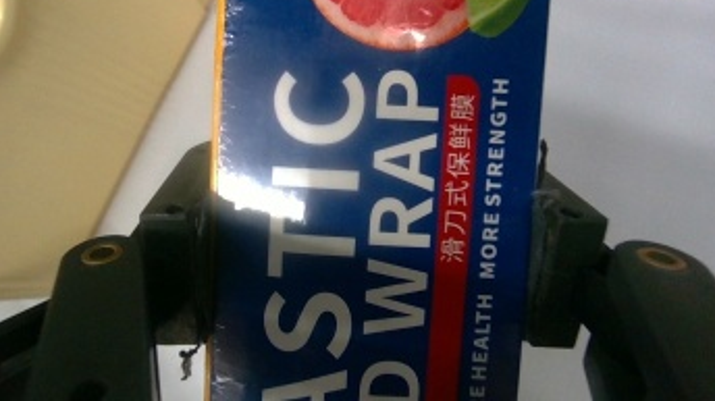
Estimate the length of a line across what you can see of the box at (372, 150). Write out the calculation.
True span ≈ 5.3 cm
Edges: (214, 145), (536, 157)
Span in pixels = √((536 − 214)² + (157 − 145)²) = 322 px
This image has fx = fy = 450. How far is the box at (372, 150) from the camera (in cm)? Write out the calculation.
Distance from the camera = focal length × true span ÷ span in pixels = 450 × 5.3 ÷ 322 = 7.4 cm
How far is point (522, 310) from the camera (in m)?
0.074
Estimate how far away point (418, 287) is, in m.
0.075
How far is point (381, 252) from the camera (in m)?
0.075
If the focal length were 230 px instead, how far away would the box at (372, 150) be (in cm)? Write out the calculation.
Distance from the camera = focal length × true span ÷ span in pixels = 230 × 5.3 ÷ 322 = 3.8 cm
